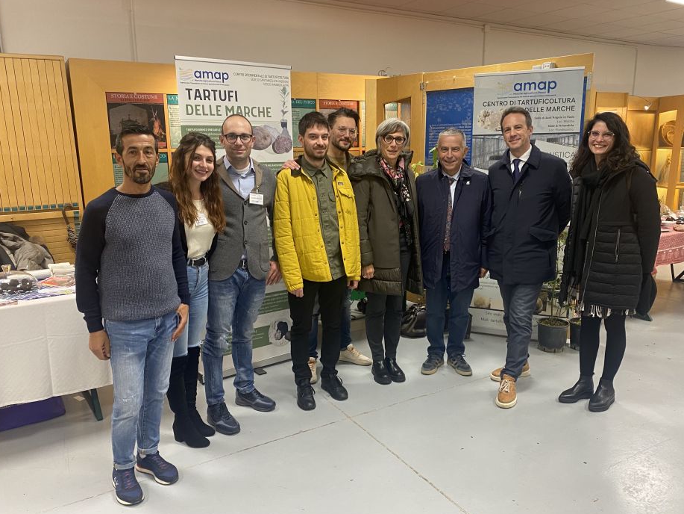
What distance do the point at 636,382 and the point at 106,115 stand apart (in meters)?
4.98

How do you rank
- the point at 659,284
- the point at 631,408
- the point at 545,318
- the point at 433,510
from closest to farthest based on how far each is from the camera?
the point at 433,510, the point at 631,408, the point at 545,318, the point at 659,284

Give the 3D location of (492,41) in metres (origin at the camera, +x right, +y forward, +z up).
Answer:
(2.36, 7.83, 3.36)

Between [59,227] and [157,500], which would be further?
[59,227]

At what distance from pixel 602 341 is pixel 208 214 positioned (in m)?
3.49

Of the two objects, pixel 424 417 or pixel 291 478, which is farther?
pixel 424 417

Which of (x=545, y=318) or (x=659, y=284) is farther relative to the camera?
(x=659, y=284)

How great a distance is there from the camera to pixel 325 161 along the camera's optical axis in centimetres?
291

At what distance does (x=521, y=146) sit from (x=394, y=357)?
1635mm

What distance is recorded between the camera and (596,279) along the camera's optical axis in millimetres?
2815

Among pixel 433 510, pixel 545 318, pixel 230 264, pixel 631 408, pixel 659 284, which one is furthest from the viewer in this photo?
pixel 659 284

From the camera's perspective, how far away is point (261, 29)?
5.99 meters

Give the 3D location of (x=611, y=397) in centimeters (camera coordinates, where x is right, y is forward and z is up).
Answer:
(168, 307, -87)

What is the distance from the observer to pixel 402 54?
23.4ft

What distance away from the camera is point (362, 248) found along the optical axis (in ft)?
10.1

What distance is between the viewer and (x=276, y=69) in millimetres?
3480

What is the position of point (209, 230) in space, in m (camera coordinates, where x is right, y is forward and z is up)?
(-0.64, 2.46, 0.13)

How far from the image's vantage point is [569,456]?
2.57 m

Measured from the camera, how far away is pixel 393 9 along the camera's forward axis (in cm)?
679

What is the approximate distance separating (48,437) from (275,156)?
2.21 metres

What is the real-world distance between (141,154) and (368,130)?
14.0 ft

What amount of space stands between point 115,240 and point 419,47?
6366 millimetres

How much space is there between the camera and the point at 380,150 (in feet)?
10.2
